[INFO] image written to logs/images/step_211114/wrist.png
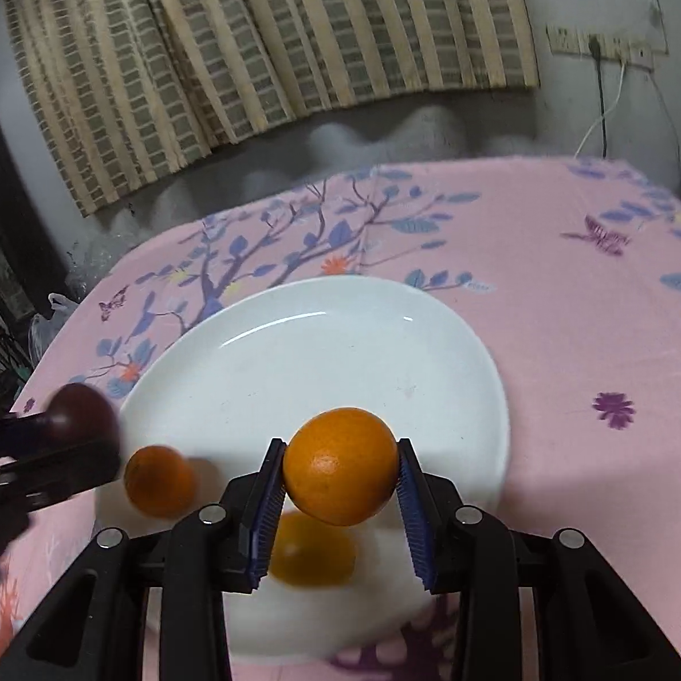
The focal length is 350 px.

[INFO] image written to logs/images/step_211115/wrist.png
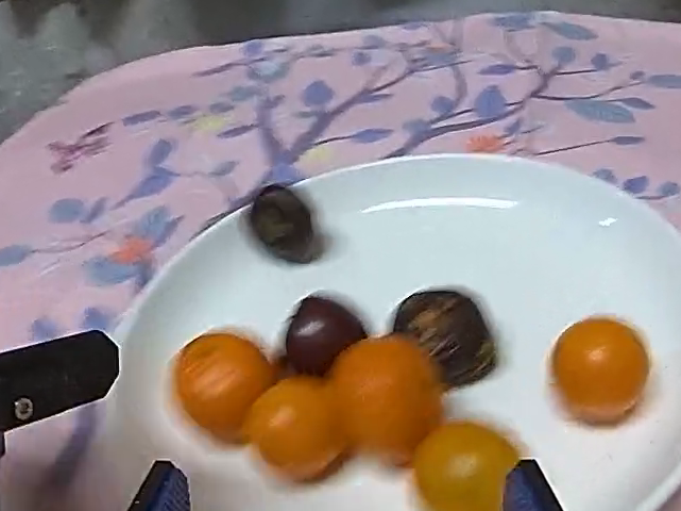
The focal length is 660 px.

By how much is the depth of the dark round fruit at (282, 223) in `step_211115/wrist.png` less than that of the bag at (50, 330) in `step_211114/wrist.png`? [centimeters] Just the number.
58.9
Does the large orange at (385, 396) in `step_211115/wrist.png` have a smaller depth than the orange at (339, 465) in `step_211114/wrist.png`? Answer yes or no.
No
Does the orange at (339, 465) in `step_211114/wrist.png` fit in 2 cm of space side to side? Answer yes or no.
No
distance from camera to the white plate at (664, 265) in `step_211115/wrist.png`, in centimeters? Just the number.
26.1
